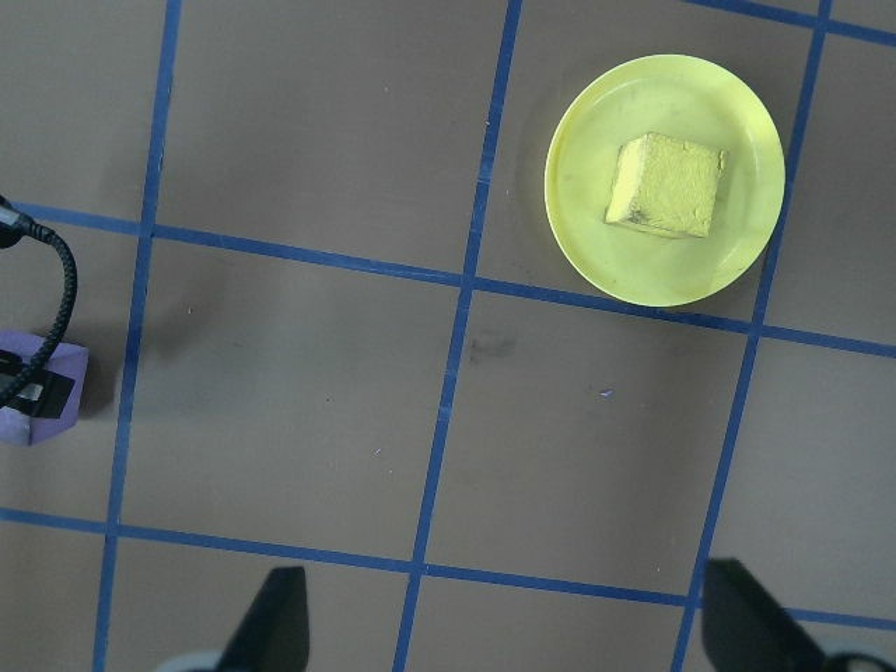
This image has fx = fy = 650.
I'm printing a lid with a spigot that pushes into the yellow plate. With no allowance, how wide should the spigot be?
Roughly 176mm.
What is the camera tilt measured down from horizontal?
Roughly 81 degrees.
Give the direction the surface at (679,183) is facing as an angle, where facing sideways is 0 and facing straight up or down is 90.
Roughly 88 degrees.
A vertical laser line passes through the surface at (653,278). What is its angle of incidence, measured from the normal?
Roughly 13 degrees.
